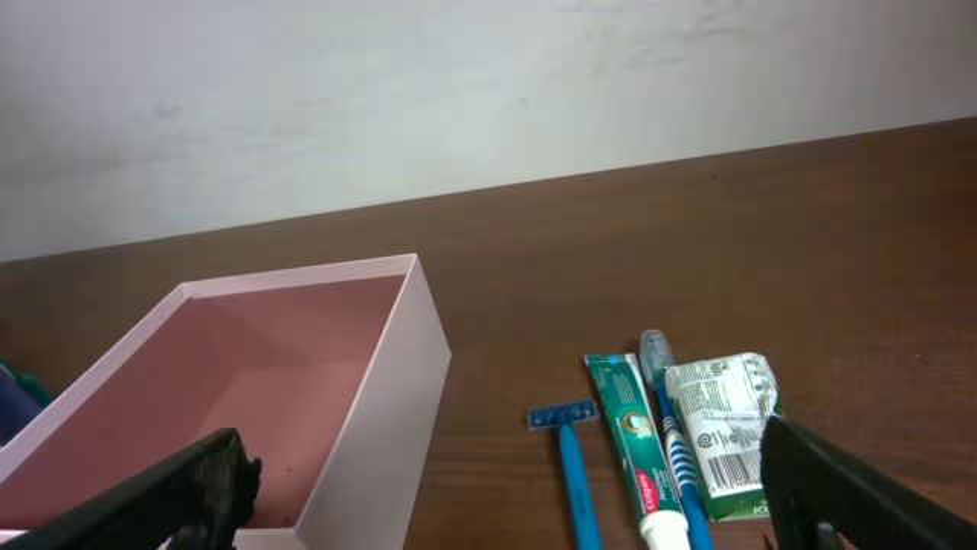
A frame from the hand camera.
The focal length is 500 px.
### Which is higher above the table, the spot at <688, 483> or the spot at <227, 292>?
The spot at <227, 292> is higher.

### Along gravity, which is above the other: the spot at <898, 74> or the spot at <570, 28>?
The spot at <570, 28> is higher.

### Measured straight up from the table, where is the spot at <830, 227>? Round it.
Its height is 0 centimeters.

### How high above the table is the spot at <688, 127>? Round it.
Its height is 4 centimeters.

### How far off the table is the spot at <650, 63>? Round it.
It's 12 centimeters up.

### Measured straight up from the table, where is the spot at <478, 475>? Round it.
It's 0 centimeters up.

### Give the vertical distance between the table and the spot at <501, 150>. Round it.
Its height is 5 centimeters.

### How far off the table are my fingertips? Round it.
The tips are 17 centimeters up.

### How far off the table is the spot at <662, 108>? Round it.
It's 6 centimeters up.

